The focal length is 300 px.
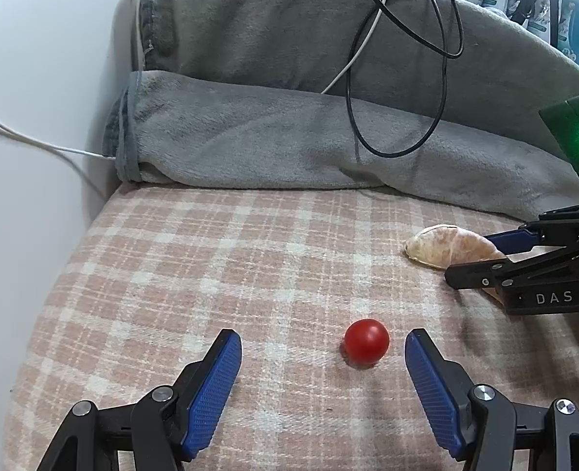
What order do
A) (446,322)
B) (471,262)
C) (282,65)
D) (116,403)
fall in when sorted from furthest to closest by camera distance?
(282,65) > (471,262) > (446,322) > (116,403)

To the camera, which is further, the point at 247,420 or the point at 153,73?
the point at 153,73

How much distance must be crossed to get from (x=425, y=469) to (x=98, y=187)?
0.335 metres

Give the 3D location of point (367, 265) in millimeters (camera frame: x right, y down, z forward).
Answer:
(55, 21, 205)

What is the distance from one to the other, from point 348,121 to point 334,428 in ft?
0.765

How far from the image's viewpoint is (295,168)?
251mm

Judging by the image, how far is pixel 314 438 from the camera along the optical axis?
0.122 metres

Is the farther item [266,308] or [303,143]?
[303,143]

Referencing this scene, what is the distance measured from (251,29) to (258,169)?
134mm

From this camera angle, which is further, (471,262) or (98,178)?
(98,178)

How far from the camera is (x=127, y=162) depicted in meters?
0.228

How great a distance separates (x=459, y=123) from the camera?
0.854 ft

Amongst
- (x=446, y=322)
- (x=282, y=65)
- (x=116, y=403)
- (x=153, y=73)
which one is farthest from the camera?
(x=282, y=65)

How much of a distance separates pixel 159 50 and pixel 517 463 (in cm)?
43.4

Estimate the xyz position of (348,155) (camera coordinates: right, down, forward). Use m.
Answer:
(0.049, -0.070, 0.249)

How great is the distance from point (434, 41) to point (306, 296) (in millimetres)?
250

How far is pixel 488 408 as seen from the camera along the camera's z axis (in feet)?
0.174

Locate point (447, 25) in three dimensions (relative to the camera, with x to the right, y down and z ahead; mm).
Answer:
(134, -196, 194)

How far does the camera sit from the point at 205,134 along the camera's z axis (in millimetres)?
247

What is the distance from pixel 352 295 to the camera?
18.7 cm

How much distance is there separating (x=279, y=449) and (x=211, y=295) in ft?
0.328

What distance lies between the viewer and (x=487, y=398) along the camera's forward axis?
0.057m

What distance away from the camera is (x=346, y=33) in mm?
220
